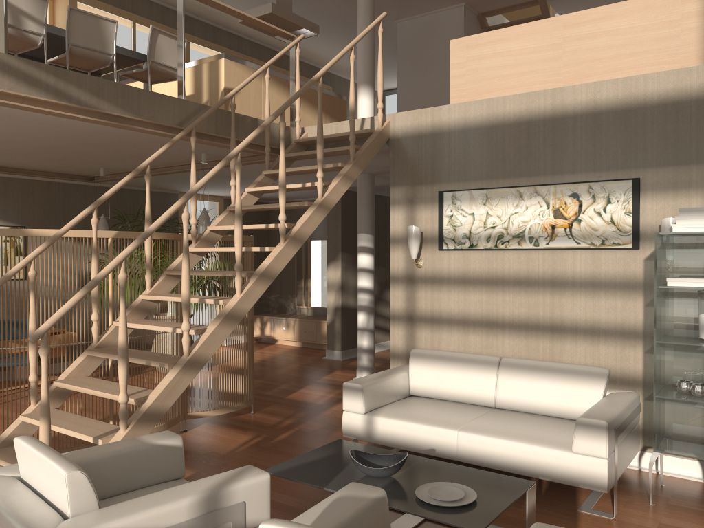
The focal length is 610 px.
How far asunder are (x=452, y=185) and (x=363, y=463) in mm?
2539

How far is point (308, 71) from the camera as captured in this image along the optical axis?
11.5 m

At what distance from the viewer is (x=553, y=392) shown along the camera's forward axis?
159 inches

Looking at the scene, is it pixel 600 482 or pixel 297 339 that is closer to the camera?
pixel 600 482

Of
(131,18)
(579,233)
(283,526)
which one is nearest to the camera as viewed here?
(283,526)

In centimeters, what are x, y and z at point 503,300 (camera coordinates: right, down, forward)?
(118, 28, 475)

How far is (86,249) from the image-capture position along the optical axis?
7884 mm

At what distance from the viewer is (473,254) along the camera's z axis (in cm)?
489

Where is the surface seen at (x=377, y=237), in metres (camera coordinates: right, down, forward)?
(0.39, -0.40, 9.22)

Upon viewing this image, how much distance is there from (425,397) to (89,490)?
2.87 meters

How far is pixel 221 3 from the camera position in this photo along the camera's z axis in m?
5.13

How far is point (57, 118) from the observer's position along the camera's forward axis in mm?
4508

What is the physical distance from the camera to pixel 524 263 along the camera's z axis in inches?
183

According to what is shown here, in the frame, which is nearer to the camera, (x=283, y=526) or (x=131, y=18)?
(x=283, y=526)

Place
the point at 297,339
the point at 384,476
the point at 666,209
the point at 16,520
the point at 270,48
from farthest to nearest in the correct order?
the point at 270,48 → the point at 297,339 → the point at 666,209 → the point at 384,476 → the point at 16,520

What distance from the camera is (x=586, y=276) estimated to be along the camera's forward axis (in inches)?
173

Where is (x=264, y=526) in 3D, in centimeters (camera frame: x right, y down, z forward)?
(-24, 72, 167)

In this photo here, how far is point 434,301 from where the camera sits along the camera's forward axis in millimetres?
5100

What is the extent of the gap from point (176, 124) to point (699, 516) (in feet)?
14.4

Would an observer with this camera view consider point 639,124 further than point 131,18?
No

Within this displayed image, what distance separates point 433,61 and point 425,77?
0.25 meters

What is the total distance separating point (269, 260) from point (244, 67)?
3.46m

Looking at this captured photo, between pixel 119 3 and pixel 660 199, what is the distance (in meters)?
7.34
